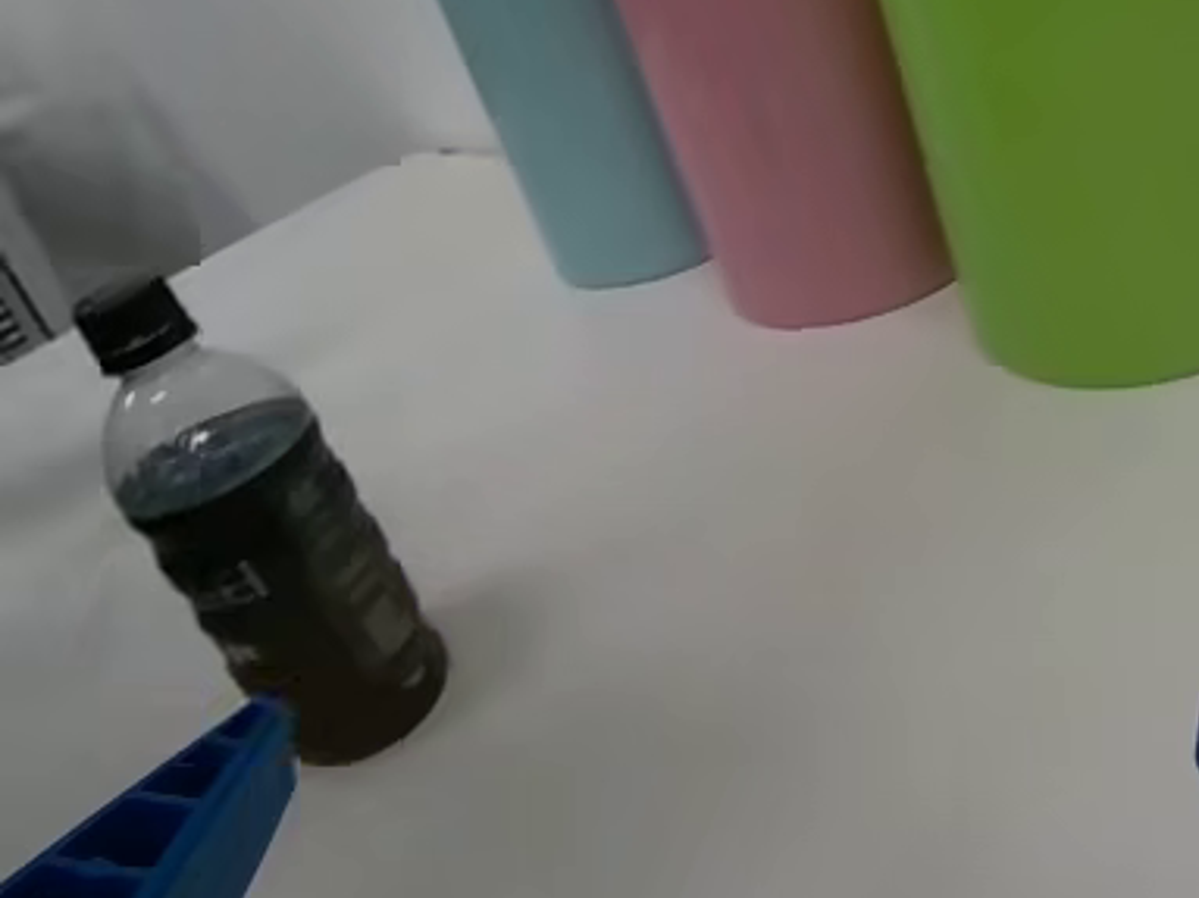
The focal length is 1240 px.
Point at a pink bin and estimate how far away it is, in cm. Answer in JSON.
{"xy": [749, 1], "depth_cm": 53.6}
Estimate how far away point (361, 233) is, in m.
1.032
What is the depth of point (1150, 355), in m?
0.482
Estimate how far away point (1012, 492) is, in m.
0.458
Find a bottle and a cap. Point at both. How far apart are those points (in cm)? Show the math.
Bottle: at (233, 480), depth ≈ 38.5 cm
Cap: at (123, 326), depth ≈ 37.3 cm
Difference in the image plane ≈ 5.6 cm
Depth difference = 38.5 − 37.3 = 1.2 cm
Distance = √(difference in the image plane² + depth difference²) = √(5.6² + 1.2²) = 5.7 cm
